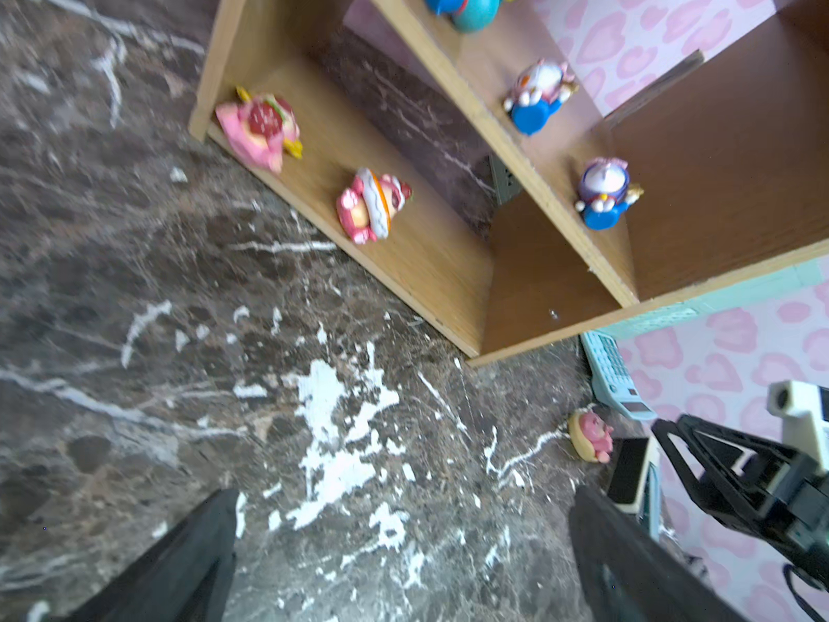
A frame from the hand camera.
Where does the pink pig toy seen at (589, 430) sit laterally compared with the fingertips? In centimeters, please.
right 23.6
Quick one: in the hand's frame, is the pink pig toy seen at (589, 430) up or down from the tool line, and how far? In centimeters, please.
down 24.7
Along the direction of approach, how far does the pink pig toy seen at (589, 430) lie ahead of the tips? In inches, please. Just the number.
10.8
